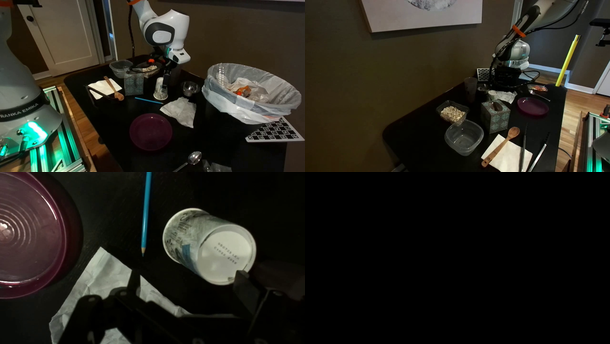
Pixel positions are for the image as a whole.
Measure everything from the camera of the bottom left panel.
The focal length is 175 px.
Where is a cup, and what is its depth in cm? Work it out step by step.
Location: (225, 255)
Opposite edges: (196, 274), (220, 218)
Size in pixels = √((220 - 196)² + (274 - 218)²) = 61 px
True size ≈ 6.0 cm
Distance from the camera = focal length × true size / size in pixels = 175 × 6.0 / 61 = 17.2 cm
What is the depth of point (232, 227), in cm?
15.8
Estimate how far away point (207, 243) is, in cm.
16.2
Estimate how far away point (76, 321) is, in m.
0.089
